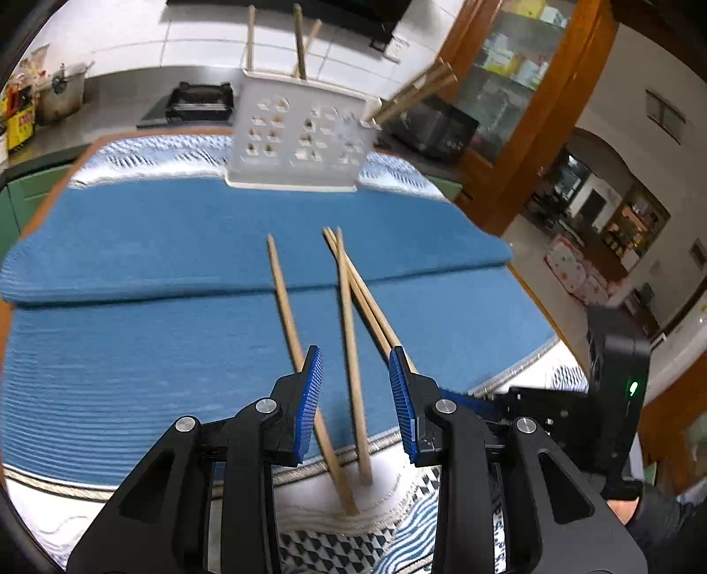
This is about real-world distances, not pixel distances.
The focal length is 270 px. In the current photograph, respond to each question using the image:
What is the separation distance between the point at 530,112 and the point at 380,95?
68.1 centimetres

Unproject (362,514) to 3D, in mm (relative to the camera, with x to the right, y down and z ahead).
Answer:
(4, 141, 124)

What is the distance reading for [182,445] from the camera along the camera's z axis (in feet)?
0.182

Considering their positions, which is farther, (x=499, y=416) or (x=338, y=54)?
(x=338, y=54)

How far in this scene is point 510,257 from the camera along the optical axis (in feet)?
1.361

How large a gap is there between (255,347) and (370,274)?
135 millimetres

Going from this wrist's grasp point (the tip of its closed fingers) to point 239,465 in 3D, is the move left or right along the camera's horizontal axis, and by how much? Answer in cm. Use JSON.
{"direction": "left", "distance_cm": 2.9}

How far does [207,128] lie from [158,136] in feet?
0.533

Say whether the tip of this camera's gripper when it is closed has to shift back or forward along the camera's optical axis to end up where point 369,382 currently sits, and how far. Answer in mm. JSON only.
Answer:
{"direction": "forward", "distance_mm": 67}

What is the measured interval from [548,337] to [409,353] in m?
0.267

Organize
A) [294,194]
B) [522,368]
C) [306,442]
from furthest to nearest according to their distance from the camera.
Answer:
1. [294,194]
2. [522,368]
3. [306,442]

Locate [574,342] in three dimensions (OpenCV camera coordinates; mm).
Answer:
(2194, 570, 2044)

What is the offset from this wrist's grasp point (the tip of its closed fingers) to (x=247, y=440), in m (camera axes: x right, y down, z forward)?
(-0.030, 0.008, -0.068)

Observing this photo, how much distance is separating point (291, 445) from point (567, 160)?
6.452 m

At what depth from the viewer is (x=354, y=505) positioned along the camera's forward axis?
0.416ft

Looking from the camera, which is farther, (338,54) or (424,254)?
(338,54)

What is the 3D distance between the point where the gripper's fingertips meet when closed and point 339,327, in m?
0.093

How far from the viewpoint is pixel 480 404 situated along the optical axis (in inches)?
6.90

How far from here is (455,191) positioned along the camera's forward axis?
3.191 ft

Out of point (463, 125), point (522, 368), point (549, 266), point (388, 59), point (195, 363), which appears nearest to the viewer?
point (195, 363)

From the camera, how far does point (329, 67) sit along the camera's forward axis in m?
0.857

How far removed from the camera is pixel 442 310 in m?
0.287

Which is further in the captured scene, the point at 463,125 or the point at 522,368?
the point at 463,125

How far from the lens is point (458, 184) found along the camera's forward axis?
0.952 meters

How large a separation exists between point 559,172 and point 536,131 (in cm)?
531.4

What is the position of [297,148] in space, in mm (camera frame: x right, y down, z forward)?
(-71, -166, 295)

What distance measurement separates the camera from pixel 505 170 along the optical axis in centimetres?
85.1
